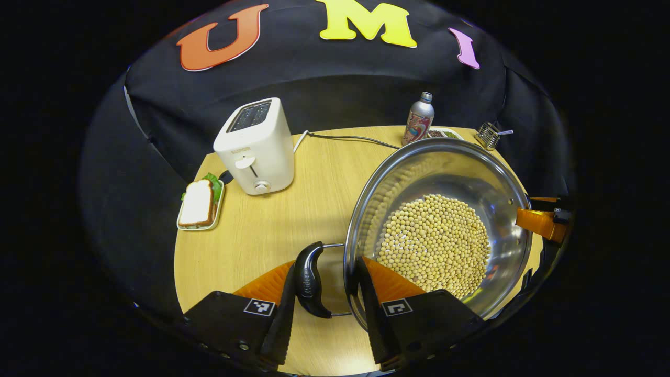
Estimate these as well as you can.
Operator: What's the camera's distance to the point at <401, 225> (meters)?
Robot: Roughly 0.201m.
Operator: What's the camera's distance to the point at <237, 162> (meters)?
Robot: Roughly 0.250m.
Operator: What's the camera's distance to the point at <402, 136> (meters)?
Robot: Roughly 0.473m.
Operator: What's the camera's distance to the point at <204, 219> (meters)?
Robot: Roughly 0.269m.
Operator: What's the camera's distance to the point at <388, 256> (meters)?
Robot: Roughly 0.182m.
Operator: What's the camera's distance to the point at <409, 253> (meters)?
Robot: Roughly 0.181m.
